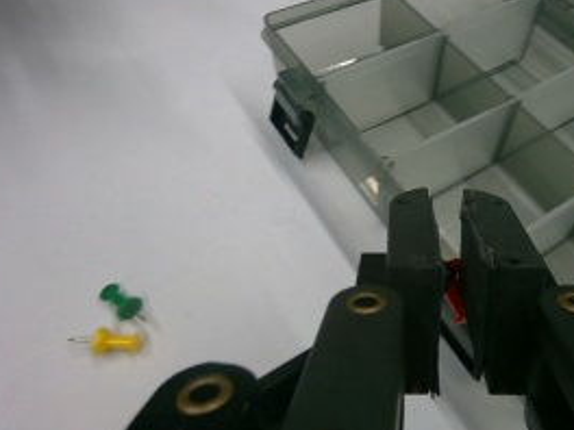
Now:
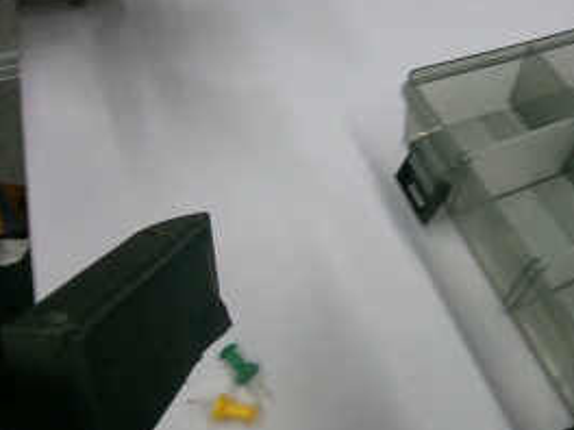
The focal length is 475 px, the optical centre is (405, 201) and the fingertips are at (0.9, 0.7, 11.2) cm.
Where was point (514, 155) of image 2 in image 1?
[372, 79]
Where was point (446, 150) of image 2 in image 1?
[303, 81]
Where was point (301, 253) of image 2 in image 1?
[182, 198]
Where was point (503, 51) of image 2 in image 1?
out of view
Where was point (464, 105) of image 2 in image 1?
[334, 50]
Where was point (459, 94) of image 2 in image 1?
[326, 38]
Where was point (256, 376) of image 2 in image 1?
[140, 311]
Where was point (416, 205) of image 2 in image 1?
[291, 141]
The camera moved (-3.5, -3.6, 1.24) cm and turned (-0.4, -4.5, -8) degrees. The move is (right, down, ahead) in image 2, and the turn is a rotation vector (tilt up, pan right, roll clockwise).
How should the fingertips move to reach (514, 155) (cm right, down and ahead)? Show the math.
Same point in image 1: (372, 79)
Lens distortion: small
Without the rotation = (372, 79) rotated by (0.4, 4.5, 8) degrees = (427, 75)
Shift in x = 427 - 514 = -87 px
Pixels from centre = 427 - 405 = 22 px
Depth = (focal length * move right - pixels from centre * move ahead) / shift = (475 * (-3.5) - 22 * 1.24) / (-87) = (-1662.5 - 27.28) / (-87) = -1689.78 / (-87) = 19.4 cm
Right of the camera = (x - centre x) * depth / focal length = (514 - 405) * 19.4 / 475 = 4.5 cm
Down from the camera = (y - centre y) * depth / focal length = (155 - 201) * 19.4 / 475 = -1.9 cm
Offset = (right, down, depth) - fingertips = (4.5, -1.9, 19.4) - (0.9, 0.7, 11.2) = (3.6, -2.6, 8.2) cm
Between the fingers? no
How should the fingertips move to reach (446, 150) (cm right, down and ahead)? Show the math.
Same point in image 1: (303, 81)
Lens distortion: small
Without the rotation = (303, 81) rotated by (0.4, 4.5, 8) degrees = (359, 69)
Shift in x = 359 - 446 = -87 px
Pixels from centre = 359 - 405 = -46 px
Depth = (focal length * move right - pixels from centre * move ahead) / shift = (475 * (-3.5) - (-46) * 1.24) / (-87) = (-1662.5 - (-57.04)) / (-87) = -1605.46 / (-87) = 18.5 cm
Right of the camera = (x - centre x) * depth / focal length = (446 - 405) * 18.5 / 475 = 1.6 cm
Down from the camera = (y - centre y) * depth / focal length = (150 - 201) * 18.5 / 475 = -2.0 cm
Offset = (right, down, depth) - fingertips = (1.6, -2.0, 18.5) - (0.9, 0.7, 11.2) = (0.7, -2.7, 7.3) cm
Between the fingers? no
